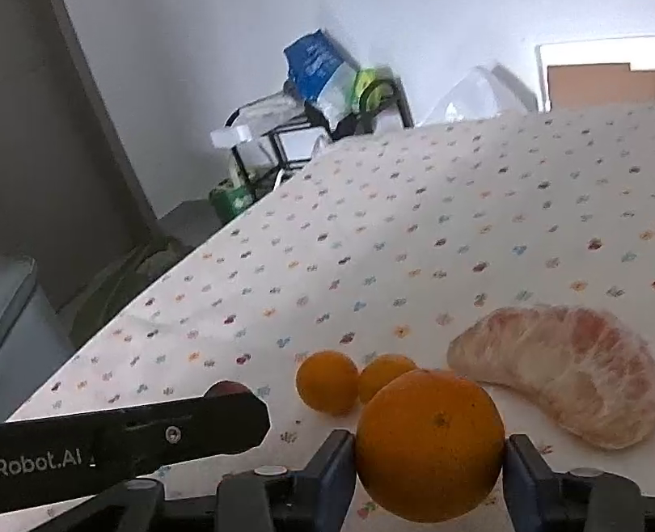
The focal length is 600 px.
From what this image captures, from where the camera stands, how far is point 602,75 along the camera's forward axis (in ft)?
4.770

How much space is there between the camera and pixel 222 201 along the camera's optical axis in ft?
7.598

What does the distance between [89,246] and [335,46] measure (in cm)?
147.3

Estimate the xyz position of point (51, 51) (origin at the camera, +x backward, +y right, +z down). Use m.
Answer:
(-2.408, -1.277, -0.962)

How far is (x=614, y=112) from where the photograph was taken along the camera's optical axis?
412mm

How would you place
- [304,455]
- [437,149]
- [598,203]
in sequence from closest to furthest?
[304,455] → [598,203] → [437,149]

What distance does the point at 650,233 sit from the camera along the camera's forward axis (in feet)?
0.864

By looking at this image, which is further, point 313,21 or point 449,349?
point 313,21

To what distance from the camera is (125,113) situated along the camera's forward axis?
105.57 inches

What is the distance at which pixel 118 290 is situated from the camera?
252.6 cm

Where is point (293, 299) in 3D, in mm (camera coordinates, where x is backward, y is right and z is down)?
(-337, -19, 18)

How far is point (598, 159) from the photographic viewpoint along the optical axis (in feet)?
1.155

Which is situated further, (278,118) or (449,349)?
(278,118)

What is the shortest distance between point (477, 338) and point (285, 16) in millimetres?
2012

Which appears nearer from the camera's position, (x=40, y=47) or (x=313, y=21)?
(x=313, y=21)

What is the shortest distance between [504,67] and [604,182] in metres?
1.498

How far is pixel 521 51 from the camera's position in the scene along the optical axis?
1.617 meters

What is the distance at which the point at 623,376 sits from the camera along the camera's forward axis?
7.01 inches

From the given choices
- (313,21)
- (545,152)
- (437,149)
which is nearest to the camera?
(545,152)

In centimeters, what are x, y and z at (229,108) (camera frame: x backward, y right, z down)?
(-240.6, -41.5, -64.1)

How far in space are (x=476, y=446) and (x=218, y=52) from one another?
2.372 m

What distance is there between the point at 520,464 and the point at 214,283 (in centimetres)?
31.0

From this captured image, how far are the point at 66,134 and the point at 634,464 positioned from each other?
276.6 centimetres
